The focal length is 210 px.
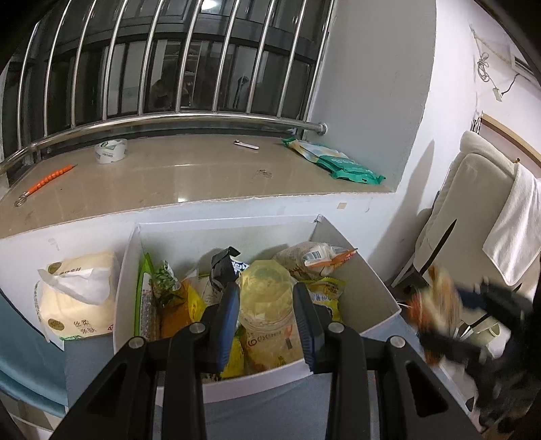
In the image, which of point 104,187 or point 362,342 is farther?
point 104,187

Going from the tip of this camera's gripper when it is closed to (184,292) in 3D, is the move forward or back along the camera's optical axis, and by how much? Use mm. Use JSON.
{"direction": "forward", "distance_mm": 86}

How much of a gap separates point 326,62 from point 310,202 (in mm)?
795

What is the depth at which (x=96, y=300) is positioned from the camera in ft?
0.554

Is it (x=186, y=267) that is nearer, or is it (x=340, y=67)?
(x=186, y=267)

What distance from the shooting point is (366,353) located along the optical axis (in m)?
0.063

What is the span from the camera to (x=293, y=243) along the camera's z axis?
1.157 feet

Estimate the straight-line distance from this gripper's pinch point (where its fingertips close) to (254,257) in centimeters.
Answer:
21.1

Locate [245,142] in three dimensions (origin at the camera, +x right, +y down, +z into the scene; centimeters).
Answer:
(-7.6, -32.4, 68.5)

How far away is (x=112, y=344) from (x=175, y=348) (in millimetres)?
248

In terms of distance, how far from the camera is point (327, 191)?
44.4 cm

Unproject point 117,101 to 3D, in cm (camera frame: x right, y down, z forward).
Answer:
(-48.2, -42.8, 43.2)

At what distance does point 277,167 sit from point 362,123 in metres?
0.436

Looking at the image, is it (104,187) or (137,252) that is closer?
(137,252)

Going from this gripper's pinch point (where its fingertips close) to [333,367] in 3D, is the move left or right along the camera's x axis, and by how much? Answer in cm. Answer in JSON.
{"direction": "right", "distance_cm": 2.5}

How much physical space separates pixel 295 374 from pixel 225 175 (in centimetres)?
36.7

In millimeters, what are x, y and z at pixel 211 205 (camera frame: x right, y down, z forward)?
(-89, -46, 321)

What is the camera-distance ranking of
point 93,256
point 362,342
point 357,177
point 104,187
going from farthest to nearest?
1. point 357,177
2. point 104,187
3. point 93,256
4. point 362,342

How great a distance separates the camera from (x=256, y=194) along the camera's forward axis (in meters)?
0.363

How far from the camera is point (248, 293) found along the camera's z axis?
0.394 ft

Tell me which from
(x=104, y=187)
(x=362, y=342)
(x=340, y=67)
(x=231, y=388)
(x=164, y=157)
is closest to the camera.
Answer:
(x=362, y=342)

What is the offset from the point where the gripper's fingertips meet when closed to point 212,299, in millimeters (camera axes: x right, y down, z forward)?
(-67, 45, 110)

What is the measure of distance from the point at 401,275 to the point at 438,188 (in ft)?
2.201

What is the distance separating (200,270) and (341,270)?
8.54 inches

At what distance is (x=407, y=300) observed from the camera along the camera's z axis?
3.797ft

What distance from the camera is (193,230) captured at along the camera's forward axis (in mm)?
270

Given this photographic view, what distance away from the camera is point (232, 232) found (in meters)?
0.295
